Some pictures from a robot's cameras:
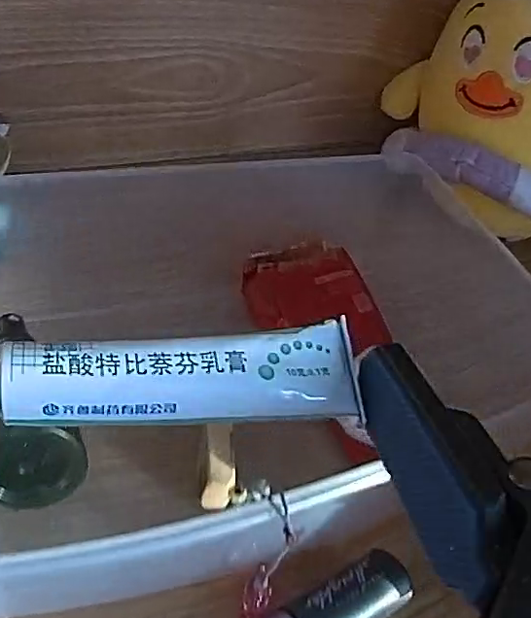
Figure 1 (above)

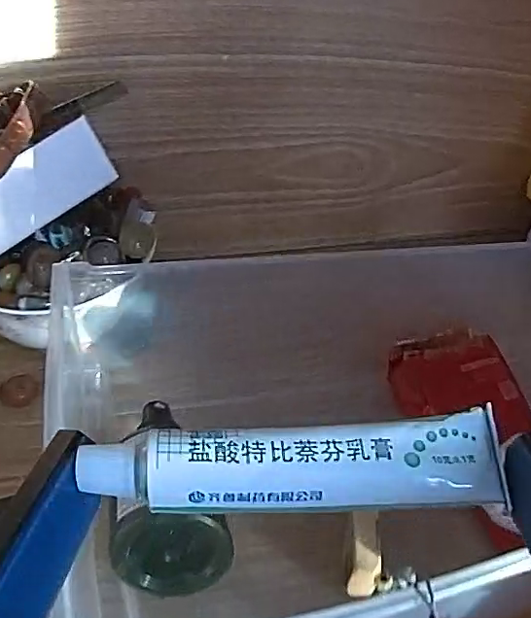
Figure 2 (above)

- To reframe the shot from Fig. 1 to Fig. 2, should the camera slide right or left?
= left
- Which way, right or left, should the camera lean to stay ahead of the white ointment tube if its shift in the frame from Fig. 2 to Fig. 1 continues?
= left
